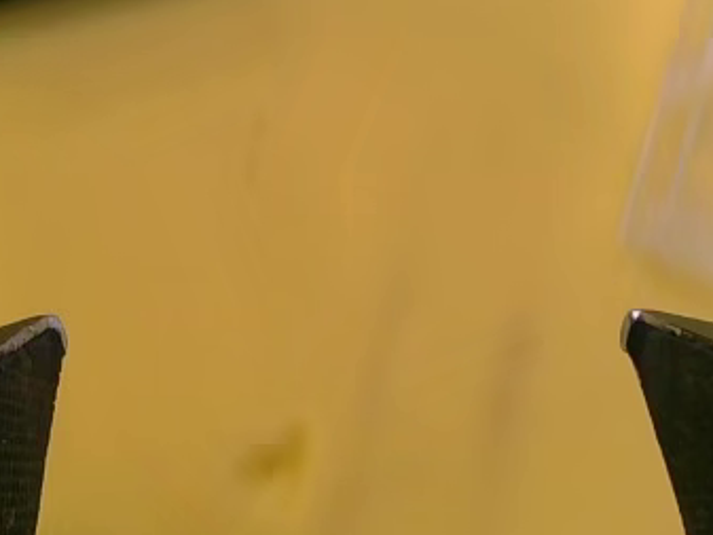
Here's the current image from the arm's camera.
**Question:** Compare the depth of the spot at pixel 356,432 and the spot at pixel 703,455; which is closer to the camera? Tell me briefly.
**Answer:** The spot at pixel 703,455, it seems.

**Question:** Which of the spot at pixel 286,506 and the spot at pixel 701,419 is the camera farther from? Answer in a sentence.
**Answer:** The spot at pixel 286,506 is further.

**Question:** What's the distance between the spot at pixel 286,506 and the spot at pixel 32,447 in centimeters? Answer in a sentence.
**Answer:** It comes to 8.1 centimeters.

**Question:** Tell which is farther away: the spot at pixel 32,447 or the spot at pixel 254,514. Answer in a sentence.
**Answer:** The spot at pixel 254,514 lies farther out.

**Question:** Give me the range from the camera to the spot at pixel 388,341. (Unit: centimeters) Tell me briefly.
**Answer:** 18.2 centimeters, roughly.

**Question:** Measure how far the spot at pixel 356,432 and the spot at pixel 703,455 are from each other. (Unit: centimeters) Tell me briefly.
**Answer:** roughly 9.1 centimeters

